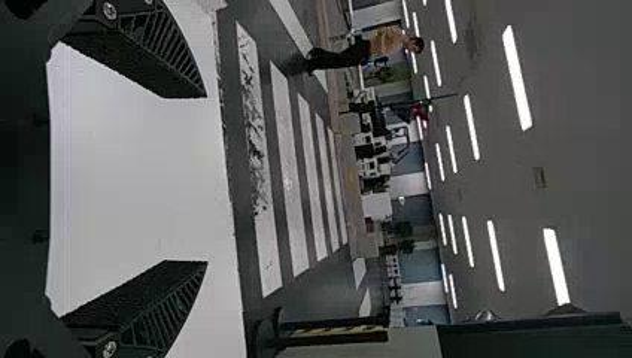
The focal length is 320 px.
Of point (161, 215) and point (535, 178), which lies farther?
point (535, 178)

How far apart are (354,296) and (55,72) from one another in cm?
636.4

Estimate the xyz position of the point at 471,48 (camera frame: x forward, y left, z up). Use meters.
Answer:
(5.453, -2.553, 2.190)

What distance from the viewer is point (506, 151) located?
4629 millimetres

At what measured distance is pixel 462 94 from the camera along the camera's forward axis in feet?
21.473

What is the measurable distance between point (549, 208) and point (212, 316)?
405.0cm

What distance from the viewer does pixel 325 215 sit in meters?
4.829

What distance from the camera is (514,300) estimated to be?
518.1 cm

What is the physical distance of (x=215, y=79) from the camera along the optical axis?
2.232ft

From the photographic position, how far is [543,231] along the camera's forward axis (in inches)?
148.43

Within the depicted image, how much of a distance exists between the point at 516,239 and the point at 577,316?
389.7 centimetres

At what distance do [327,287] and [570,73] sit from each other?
351.4cm

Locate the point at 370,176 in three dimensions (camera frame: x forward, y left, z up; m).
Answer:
(9.472, -1.439, 0.024)

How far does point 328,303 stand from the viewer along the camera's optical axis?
426.5 centimetres

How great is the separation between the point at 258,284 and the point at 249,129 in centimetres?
122.8

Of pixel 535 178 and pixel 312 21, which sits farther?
pixel 312 21

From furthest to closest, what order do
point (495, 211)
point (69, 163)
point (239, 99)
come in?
1. point (495, 211)
2. point (239, 99)
3. point (69, 163)

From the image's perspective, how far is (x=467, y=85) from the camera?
6135mm

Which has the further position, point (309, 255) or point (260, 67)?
point (309, 255)

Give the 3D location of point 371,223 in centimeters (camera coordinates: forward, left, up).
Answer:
(963.5, -150.9, -135.0)

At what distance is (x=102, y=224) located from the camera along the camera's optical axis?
14.64 inches

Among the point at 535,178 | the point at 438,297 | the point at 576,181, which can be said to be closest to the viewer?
the point at 576,181

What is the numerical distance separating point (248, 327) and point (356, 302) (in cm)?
471.6
